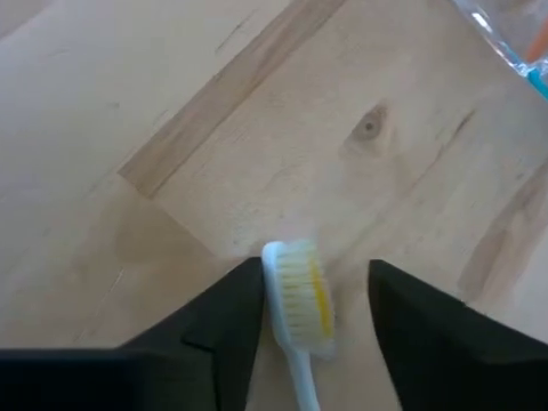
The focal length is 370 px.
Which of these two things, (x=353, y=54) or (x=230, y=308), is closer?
(x=230, y=308)

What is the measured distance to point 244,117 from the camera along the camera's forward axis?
0.360 feet

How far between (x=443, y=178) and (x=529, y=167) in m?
0.041

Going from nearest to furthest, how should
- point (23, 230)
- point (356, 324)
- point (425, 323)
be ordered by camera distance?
point (425, 323)
point (23, 230)
point (356, 324)

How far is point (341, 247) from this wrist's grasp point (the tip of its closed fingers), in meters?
0.013

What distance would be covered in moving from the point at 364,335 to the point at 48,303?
0.089 m

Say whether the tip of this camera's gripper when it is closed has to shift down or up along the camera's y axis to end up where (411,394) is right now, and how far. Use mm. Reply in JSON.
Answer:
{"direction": "down", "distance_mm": 21}

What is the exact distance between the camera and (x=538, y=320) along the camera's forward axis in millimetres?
136

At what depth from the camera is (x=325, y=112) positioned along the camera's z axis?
117 millimetres

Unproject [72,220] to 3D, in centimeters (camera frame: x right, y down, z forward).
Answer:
(-5.1, 0.4, 9.5)

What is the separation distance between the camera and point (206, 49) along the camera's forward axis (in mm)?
108

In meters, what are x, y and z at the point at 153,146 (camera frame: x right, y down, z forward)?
(-0.033, -0.016, 0.102)

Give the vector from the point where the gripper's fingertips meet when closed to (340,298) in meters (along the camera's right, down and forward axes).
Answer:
(0.008, 0.009, 0.005)

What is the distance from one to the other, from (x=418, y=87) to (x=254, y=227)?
3.01 inches

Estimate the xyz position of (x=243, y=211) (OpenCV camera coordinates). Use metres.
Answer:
(-0.009, 0.002, 0.107)

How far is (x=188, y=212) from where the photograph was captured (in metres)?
0.103

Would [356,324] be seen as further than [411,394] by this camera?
Yes

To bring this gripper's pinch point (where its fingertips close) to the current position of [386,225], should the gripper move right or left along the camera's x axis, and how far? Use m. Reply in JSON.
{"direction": "right", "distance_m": 0.024}

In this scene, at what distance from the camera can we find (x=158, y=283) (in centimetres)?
9.9

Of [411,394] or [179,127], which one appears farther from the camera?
[179,127]

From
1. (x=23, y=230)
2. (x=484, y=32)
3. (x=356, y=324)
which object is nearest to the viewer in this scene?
(x=23, y=230)

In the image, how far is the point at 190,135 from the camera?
0.105 m

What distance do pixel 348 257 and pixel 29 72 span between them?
10.1cm

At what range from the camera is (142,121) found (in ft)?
0.333

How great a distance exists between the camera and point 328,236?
11.4 centimetres

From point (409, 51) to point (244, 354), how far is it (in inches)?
4.41

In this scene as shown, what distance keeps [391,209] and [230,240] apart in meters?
0.054
